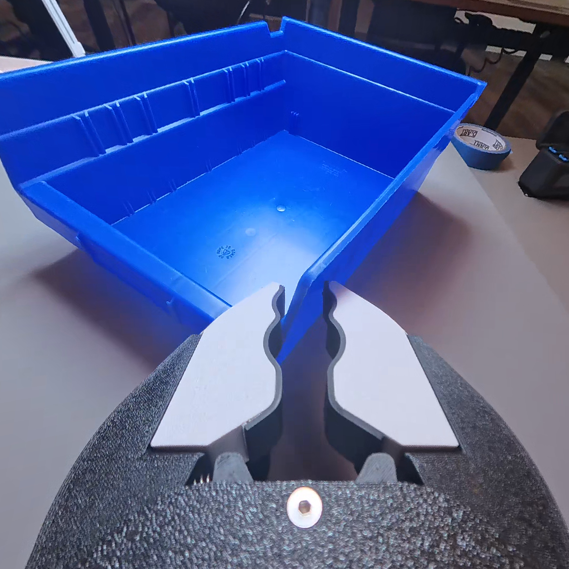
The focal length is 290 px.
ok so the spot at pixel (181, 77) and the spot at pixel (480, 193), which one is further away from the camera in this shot The spot at pixel (480, 193) is more distant.
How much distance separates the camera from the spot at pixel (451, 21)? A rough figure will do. The camera is 154 centimetres from the spot at pixel (451, 21).
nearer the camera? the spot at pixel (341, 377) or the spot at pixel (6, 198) It looks like the spot at pixel (341, 377) is nearer.
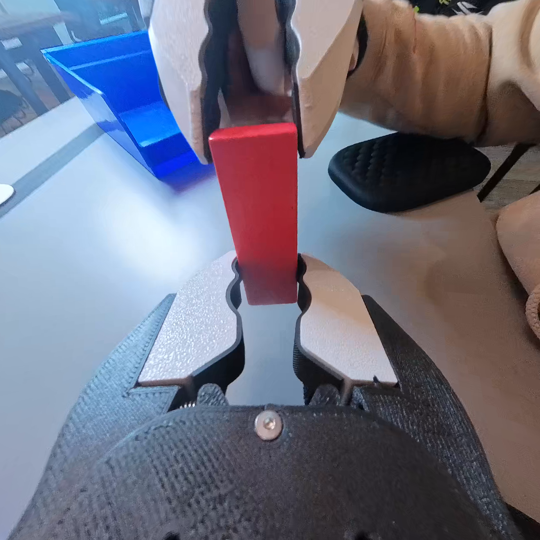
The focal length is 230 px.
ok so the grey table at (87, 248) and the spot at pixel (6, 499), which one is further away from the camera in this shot The grey table at (87, 248) is more distant.
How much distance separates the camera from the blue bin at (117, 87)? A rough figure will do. The camera is 42 centimetres from the blue bin at (117, 87).
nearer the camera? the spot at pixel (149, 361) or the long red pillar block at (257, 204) It looks like the spot at pixel (149, 361) is nearer.
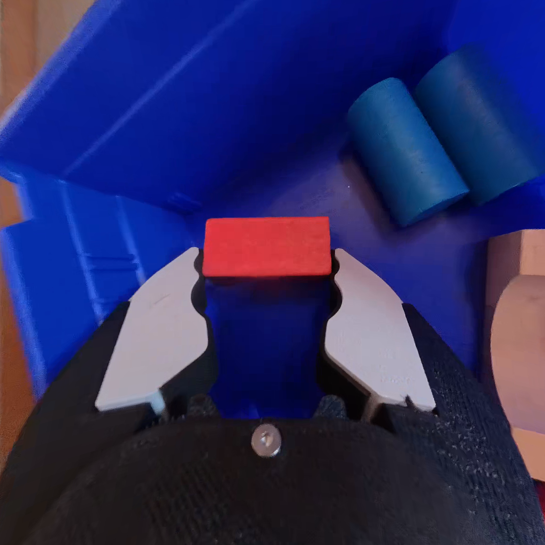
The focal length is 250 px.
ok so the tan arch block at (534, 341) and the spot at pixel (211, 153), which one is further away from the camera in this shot The spot at pixel (211, 153) is more distant.
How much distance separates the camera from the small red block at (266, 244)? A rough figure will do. The camera is 12 centimetres from the small red block at (266, 244).
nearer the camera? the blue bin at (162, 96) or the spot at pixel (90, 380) It looks like the spot at pixel (90, 380) is nearer.
